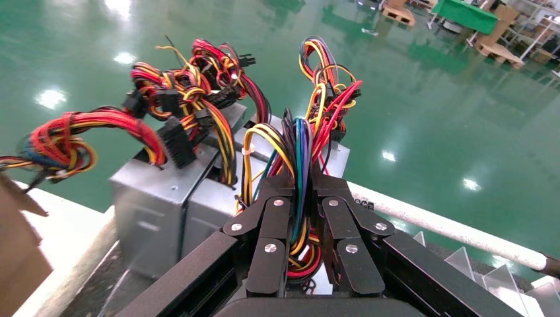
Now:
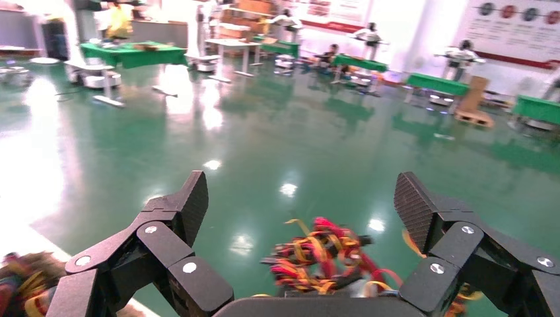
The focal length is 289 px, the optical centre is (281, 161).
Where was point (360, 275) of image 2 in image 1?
[237, 94]
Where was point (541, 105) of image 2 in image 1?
[457, 7]
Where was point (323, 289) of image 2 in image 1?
[184, 96]
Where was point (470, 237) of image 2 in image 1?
on the gripper
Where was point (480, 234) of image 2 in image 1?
on the gripper
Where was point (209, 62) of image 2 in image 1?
out of view
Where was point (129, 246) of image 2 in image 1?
on the gripper
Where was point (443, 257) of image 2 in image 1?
on the gripper
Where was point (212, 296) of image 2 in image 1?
on the gripper
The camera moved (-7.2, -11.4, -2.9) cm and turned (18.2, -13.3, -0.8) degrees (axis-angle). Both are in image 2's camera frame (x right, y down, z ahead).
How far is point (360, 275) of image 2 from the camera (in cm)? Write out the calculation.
Match in image 1: (237, 94)
Lens distortion: small
With the camera's turn undone = (237, 94) rotated by (-18.2, 13.3, 0.8) degrees = (306, 187)
Disparity in y = 187 − 275 = -88 px
Pixels from centre = 187 − 161 = 26 px
Depth = (focal length × move down − pixels from centre × move ahead) ÷ disparity = (289 × (-11.4) − 26 × (-2.9)) ÷ (-88) = (-3294.6 − (-75.4)) ÷ (-88) = -3219.2 ÷ (-88) = 36.6 cm
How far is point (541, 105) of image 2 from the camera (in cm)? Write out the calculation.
Match in image 1: (457, 7)
Lens distortion: small
With the camera's turn undone = (457, 7) rotated by (-18.2, 13.3, 0.8) degrees = (538, 97)
Disparity in y = 97 − 105 = -8 px, too small to triangulate
Depth by eye ≈ 427.6 cm
